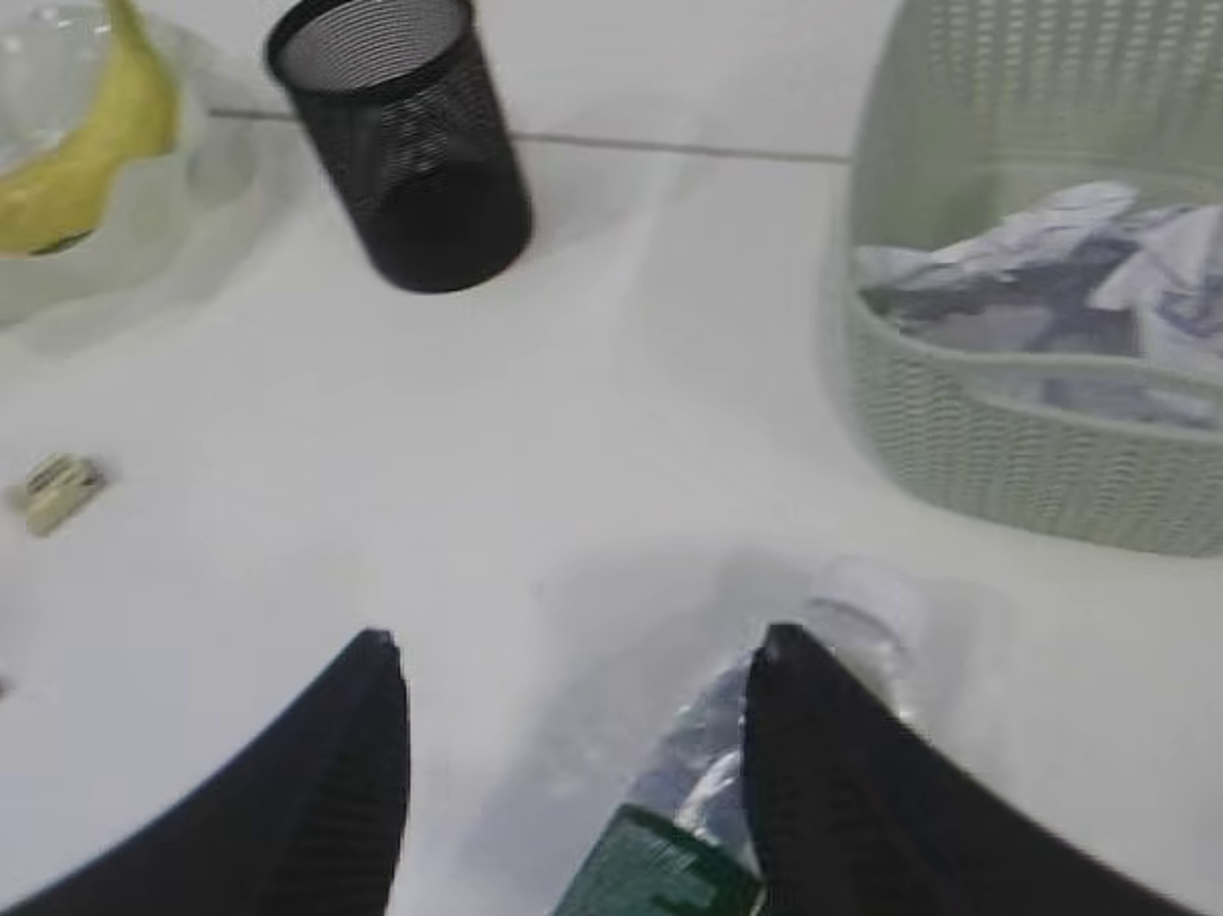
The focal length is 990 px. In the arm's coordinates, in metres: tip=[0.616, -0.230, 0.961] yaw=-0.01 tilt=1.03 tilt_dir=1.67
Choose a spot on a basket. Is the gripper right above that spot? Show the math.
Basket: at (1009, 102)
Spot straight below the gripper: (663, 864)
Error right in the image: about 0.154 m
Error up in the image: about 0.286 m
Image right, in the arm's axes = (cos(yaw), sin(yaw)) = (cos(-0.01), sin(-0.01)) = (1.000, -0.010)
Image up, in the arm's axes = (-sin(yaw), cos(yaw)) = (0.010, 1.000)
Move = error right * image right + error up * image up = 0.154 * (1.000, -0.010) + 0.286 * (0.010, 1.000) = (0.157, 0.284) m
New position = tip + move = (0.616, -0.230) + (0.157, 0.284) = (0.773, 0.054) m
Length of the move = sqrt(0.157^2 + 0.284^2) = 0.325 m
Lined up (within 0.02 m)? 0.325 >= 0.02, so no
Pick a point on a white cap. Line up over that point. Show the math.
White cap: at (866, 587)
Spot straight below the gripper: (663, 864)
Error right in the image: about 0.059 m
Error up in the image: about 0.072 m
Image right, in the arm's axes = (cos(yaw), sin(yaw)) = (cos(-0.01), sin(-0.01)) = (1.000, -0.010)
Image up, in the arm's axes = (-sin(yaw), cos(yaw)) = (0.010, 1.000)
Move = error right * image right + error up * image up = 0.059 * (1.000, -0.010) + 0.072 * (0.010, 1.000) = (0.060, 0.071) m
New position = tip + move = (0.616, -0.230) + (0.060, 0.071) = (0.676, -0.159) m
Length of the move = sqrt(0.060^2 + 0.071^2) = 0.093 m
Already lined up (within 0.02 m)? 0.093 >= 0.02, so no
